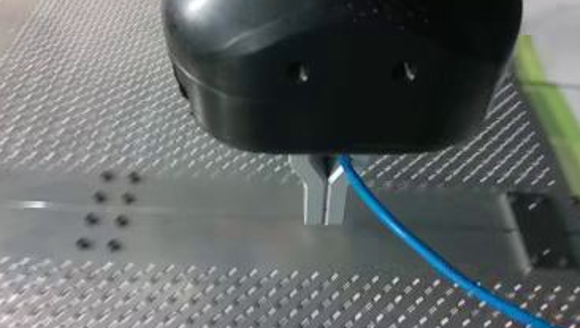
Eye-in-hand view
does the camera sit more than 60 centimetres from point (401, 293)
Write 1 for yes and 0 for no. 0
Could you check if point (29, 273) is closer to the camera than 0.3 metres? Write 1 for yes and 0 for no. 0
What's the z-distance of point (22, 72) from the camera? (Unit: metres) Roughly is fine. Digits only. 0.65
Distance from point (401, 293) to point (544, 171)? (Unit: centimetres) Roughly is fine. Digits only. 26
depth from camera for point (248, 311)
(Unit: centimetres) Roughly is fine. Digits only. 44
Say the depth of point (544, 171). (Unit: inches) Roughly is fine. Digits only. 23
